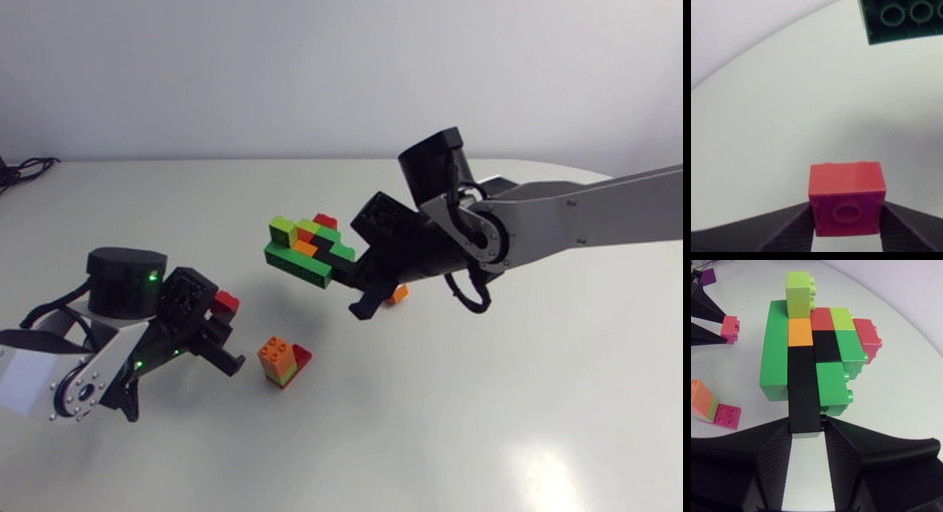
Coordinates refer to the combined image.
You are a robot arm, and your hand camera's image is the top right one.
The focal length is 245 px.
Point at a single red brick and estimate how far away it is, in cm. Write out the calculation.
Position in the image: (846, 196)
Edges: (809, 199), (884, 199)
Span in the image = 884 - 809 = 75 px
True span ≈ 3.2 cm
Depth = focal length * true span / span in the image = 245 * 3.2 / 75 = 10.5 cm
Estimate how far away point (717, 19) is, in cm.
45.9
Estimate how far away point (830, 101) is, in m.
0.275
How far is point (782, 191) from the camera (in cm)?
21.4
